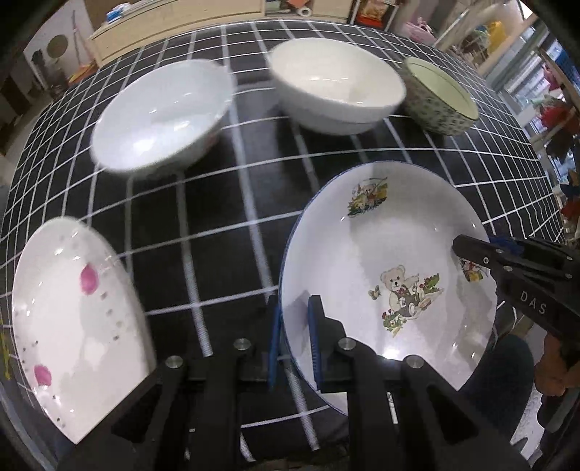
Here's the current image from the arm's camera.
What's the range from the camera to the small white bowl near [159, 116]? Reply in plain English.
Answer:
That's 14.6 cm.
What's the range from the camera to the larger white bowl near [334, 83]? Reply in plain English.
Answer:
That's 17.7 cm.
What's the range from the camera to the white grid near [225, 232]? Reply in plain English.
Answer:
That's 15.0 cm.
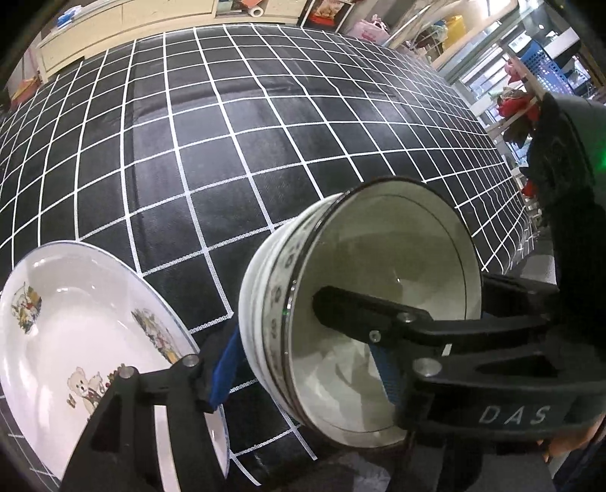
What's the range from the camera to point [172, 196]? Reply in plain English.
Answer:
That's 13.7 cm.
What's the range from the camera to the black tablecloth near [264, 151]? Reply in plain English.
Answer:
That's 17.2 cm.
What's the range from the camera to point [260, 119]? Reply in plain English.
Answer:
That's 18.1 cm.
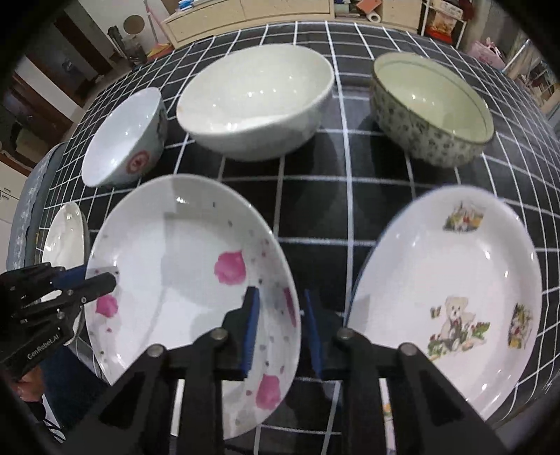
What's the range from the camera to the bear plate near [452, 294]? Reply in plain English.
Answer:
That's 11.0 cm.
What's the range from the camera to the pink-flowered plate near [189, 277]? Reply in plain English.
Answer:
That's 14.7 cm.
What's the range from the camera to the cream bowl near [256, 102]? Reply in plain English.
Answer:
That's 16.3 cm.
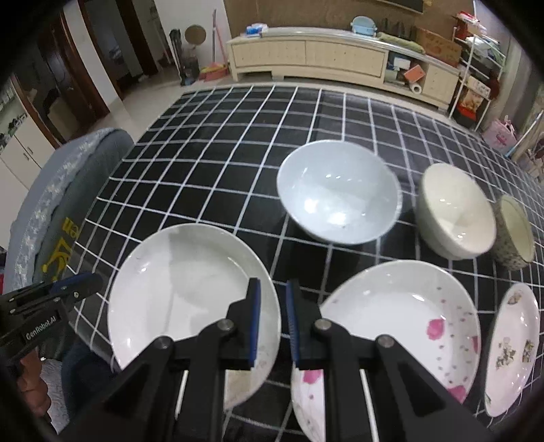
What's the range from the camera to the pink-flowered plate near [401, 313]? Reply in plain English.
Answer:
That's 15.8 cm.
What's the range from the camera to the plain white plate near [183, 286]? Reply in plain English.
Answer:
That's 19.8 cm.
What's the range from the camera to the large white bowl near [336, 194]? Reply in plain English.
Answer:
That's 22.0 cm.
